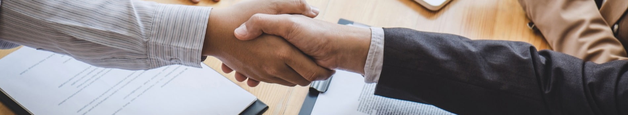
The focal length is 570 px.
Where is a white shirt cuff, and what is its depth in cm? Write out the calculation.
Location: (374, 56)
Edges: (371, 82), (378, 27)
Size in the image = sqrt((378 - 371)**2 + (82 - 27)**2) = 55 px
Actual size ~ 7.8 cm
Distance = focal length * actual size / size in the image = 570 * 7.8 / 55 = 80.8 cm
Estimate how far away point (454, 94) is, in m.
0.791
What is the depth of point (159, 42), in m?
0.804
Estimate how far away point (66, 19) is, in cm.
77.5
